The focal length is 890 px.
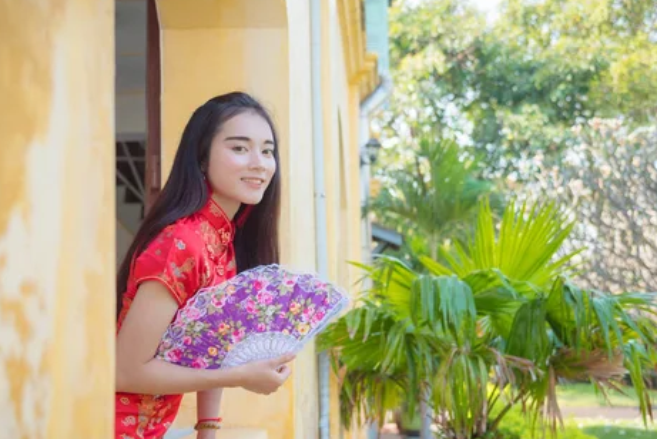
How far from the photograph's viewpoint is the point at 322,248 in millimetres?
5168

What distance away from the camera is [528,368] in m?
4.52

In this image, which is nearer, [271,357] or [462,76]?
[271,357]

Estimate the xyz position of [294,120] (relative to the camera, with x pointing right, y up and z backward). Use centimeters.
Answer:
(-15, 44, -395)

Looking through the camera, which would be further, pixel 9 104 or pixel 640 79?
pixel 640 79

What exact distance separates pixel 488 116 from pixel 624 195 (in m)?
11.2

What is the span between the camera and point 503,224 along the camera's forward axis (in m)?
5.11

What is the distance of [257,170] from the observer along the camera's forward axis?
2.34 meters

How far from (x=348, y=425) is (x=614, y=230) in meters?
6.36

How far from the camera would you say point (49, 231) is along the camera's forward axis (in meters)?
1.15

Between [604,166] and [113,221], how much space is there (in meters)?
11.4

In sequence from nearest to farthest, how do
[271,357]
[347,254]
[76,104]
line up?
[76,104]
[271,357]
[347,254]

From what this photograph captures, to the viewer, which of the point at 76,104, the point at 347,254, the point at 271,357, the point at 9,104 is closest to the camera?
the point at 9,104

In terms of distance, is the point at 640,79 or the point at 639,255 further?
the point at 640,79

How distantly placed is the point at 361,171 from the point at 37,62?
503 inches

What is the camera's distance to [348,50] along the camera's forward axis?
10443 mm

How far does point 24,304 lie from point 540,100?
21.5 m

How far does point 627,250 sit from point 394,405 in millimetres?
6244

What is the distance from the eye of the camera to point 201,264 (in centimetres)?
209

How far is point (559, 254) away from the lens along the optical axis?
13.8 meters

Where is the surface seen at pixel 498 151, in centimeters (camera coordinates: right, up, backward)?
(411, 164, -2186)

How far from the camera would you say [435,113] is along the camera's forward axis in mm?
22967

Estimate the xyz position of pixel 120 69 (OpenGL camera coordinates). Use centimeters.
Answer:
(-147, 106, -628)
